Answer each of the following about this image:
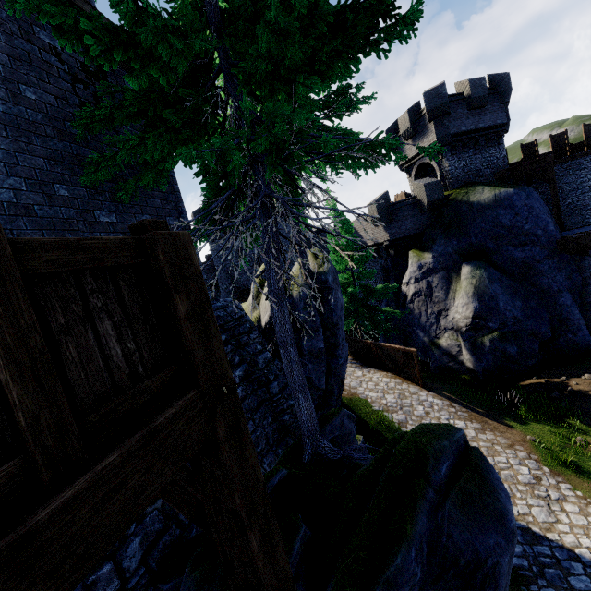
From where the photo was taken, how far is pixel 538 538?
7820mm

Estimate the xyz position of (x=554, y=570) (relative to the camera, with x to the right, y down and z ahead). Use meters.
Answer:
(6.23, 6.61, 7.11)

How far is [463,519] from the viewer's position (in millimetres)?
2980

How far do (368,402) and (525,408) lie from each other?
6.68 meters

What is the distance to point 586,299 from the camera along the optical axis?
1727 cm

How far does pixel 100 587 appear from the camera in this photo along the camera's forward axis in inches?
137

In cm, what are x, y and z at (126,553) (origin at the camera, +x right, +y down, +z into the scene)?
(-213, 324, 371)

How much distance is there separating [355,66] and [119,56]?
9.71ft

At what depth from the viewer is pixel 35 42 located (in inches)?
189

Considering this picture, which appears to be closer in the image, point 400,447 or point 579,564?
point 400,447

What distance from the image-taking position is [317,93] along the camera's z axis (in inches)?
167

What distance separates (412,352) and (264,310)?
29.2ft

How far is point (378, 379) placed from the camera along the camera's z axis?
15.6 m

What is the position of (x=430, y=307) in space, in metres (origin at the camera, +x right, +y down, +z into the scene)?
(8.66, 0.80, 18.92)

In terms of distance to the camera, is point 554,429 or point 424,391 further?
point 424,391

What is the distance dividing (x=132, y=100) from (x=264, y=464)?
285 inches

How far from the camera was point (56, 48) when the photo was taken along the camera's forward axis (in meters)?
5.14

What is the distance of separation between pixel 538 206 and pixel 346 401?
655 inches

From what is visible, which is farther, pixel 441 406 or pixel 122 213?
pixel 441 406

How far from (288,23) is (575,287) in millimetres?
21217

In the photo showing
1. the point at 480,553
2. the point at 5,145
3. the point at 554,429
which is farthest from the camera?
the point at 554,429

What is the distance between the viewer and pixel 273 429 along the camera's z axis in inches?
287

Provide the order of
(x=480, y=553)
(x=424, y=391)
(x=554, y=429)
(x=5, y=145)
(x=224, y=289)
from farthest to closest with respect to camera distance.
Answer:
(x=224, y=289) → (x=424, y=391) → (x=554, y=429) → (x=5, y=145) → (x=480, y=553)
